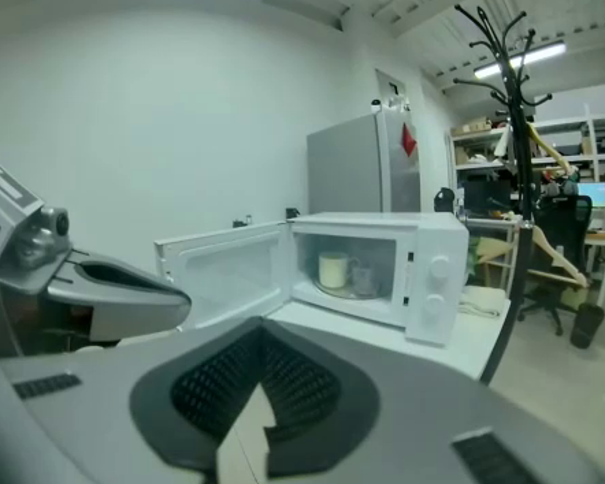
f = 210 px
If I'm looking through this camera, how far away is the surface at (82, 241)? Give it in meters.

Around 0.668m

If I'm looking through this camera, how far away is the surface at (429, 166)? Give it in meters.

Around 1.988m

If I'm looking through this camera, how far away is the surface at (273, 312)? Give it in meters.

Around 0.584m

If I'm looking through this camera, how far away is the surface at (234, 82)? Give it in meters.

Around 0.974m

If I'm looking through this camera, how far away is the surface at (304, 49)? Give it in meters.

Around 1.207m

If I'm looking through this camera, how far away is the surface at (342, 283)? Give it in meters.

Around 0.625m

